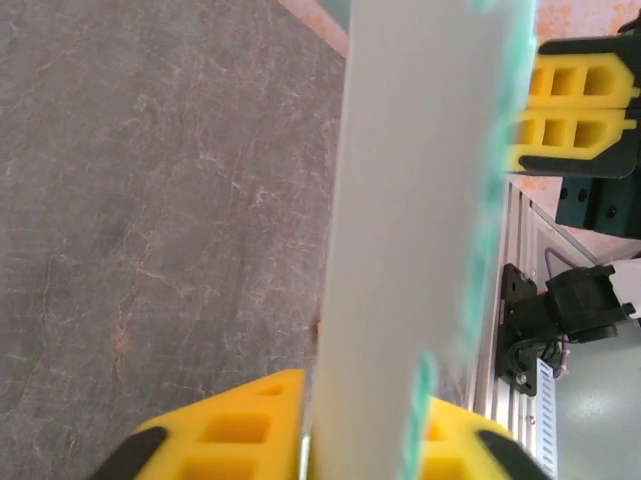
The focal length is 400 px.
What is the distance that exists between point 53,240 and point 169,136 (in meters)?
0.158

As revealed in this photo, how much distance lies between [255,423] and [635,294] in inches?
20.14

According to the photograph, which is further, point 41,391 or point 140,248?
point 140,248

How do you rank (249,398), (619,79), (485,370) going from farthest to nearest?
(485,370) > (619,79) > (249,398)

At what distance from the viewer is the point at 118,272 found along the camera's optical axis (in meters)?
0.327

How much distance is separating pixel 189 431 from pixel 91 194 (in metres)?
0.338

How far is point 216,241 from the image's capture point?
387 millimetres

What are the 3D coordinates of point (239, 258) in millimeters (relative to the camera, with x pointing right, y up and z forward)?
(-75, -17, 392)

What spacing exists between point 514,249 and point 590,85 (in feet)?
1.874

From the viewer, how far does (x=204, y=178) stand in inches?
16.19

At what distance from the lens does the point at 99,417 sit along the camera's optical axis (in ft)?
0.913

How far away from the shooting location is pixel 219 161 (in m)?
0.430

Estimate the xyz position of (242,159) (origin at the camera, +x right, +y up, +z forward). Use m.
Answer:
(-0.083, 0.093, 0.448)

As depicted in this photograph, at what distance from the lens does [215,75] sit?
48.4cm

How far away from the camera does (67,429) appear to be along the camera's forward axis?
0.267 metres

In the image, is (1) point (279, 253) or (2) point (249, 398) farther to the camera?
(1) point (279, 253)

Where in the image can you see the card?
(421, 220)

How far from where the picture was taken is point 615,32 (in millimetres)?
537
